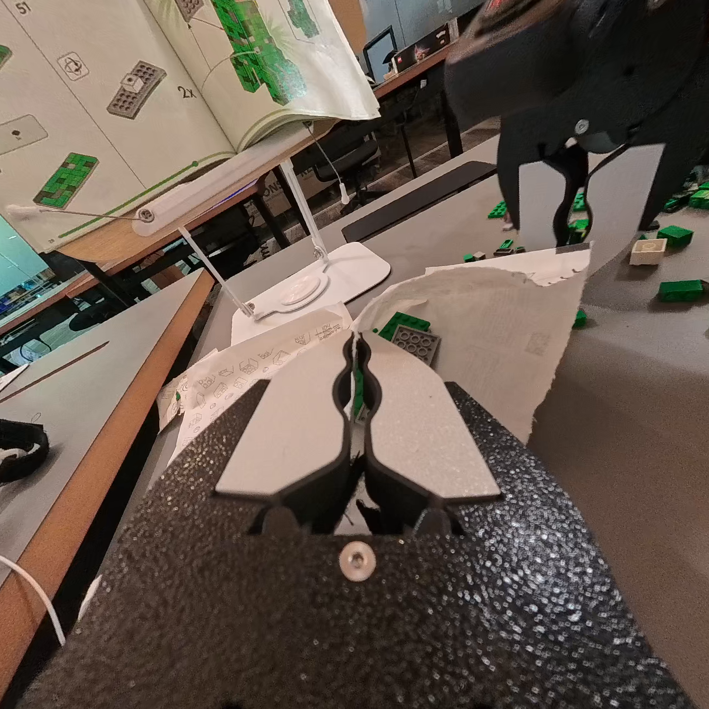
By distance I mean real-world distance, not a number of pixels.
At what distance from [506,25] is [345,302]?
0.870 ft

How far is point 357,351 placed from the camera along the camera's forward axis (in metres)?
0.121

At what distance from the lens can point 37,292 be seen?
11.673 feet

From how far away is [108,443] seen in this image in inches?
10.72

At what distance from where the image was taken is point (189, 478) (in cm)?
6.6

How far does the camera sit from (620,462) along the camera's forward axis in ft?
0.453

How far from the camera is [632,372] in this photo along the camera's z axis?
0.164m

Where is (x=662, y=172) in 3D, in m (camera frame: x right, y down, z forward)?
(0.146, -0.087, 0.141)

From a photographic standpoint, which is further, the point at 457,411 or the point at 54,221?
the point at 54,221

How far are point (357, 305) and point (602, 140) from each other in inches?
8.93

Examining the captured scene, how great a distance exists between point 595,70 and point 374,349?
16.5 cm

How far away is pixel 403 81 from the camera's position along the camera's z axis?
1.298 meters

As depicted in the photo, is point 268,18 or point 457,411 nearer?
point 457,411

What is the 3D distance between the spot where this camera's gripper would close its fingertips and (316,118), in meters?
0.277

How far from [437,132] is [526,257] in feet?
14.721

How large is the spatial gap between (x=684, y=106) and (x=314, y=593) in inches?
8.63

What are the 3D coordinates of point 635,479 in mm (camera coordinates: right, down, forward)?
(125, 55, 132)

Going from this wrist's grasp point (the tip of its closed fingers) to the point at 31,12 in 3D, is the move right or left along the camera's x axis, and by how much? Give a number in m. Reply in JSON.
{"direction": "left", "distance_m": 0.247}

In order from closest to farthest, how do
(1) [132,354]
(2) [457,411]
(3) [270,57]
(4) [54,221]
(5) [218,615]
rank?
(5) [218,615] → (2) [457,411] → (4) [54,221] → (3) [270,57] → (1) [132,354]

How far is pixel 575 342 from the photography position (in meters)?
0.191

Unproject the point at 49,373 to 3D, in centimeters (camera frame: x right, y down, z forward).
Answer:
(-53.4, 3.4, 52.1)

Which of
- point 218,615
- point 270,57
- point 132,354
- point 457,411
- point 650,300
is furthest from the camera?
point 132,354

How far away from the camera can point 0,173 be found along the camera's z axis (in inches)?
9.12

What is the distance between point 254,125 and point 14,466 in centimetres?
36.4

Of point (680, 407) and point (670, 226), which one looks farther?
point (670, 226)

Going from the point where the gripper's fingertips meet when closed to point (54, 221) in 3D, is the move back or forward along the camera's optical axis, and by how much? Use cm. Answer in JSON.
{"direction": "forward", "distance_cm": 10.3}

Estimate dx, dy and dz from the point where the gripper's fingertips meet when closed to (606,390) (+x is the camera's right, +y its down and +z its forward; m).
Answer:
(0.137, 0.029, 0.019)
